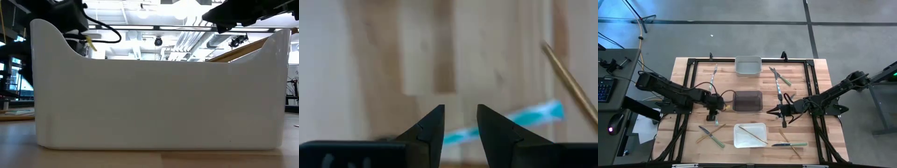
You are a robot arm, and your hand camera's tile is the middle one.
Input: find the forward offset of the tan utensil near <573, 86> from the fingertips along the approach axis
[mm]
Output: Close to 30 millimetres.
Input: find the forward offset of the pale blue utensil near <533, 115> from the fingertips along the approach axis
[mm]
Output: Close to 20 millimetres.
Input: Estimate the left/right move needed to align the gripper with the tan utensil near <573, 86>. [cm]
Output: Looks like 10.1 centimetres right.
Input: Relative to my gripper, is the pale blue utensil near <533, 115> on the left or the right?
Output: Hmm, right.
